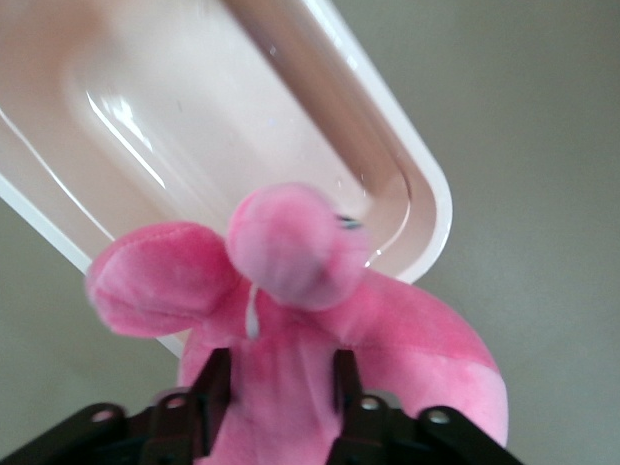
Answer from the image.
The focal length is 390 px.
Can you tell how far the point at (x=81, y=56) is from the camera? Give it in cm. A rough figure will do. Roughly 35 cm
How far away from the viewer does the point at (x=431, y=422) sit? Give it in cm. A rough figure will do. Roughly 11 cm
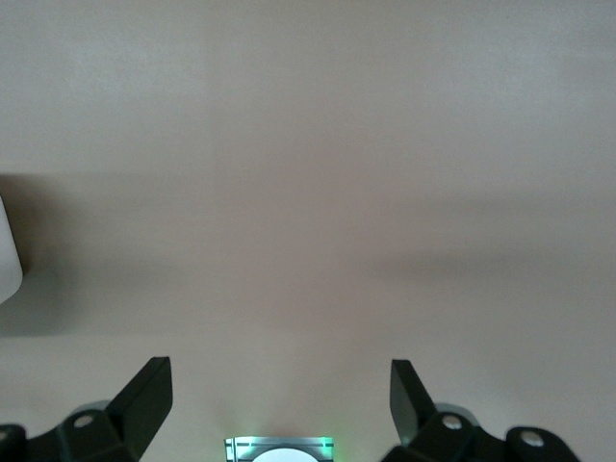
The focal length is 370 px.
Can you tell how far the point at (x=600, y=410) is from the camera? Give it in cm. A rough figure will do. Roughly 65 cm
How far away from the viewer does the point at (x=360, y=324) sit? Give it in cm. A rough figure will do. Roughly 60 cm
